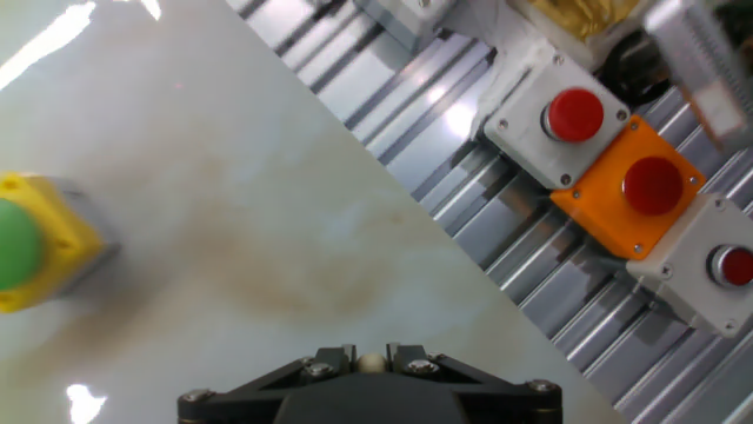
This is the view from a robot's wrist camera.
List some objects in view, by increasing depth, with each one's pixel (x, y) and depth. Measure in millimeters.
gray metal part: [699, 55]; 246 mm
white box red button: [559, 119]; 333 mm
orange box red button: [640, 185]; 352 mm
white box red button: [701, 267]; 356 mm
black plastic part: [634, 71]; 376 mm
gray metal part: [654, 368]; 440 mm

